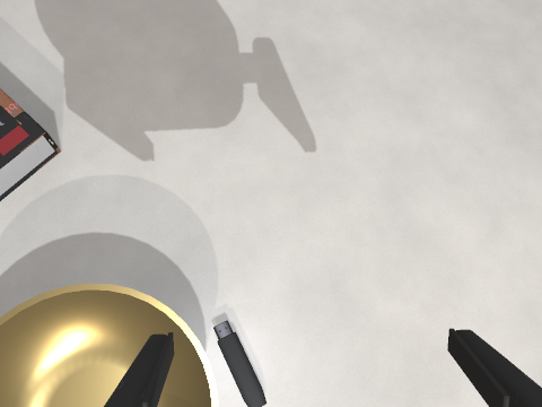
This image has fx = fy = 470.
Could you work out the distance between the plug seen at column 239, row 365 and point column 499, row 200 in m? A rough figure will do. Digits only.
0.18
Estimate, in the real 3D scene, the distance from point column 364, row 295 to point column 73, row 232. (in m) A rough figure will do. Digits only.
0.16
The plug seen at column 239, row 365 — depth in m? A rough figure will do. Digits only.
0.23
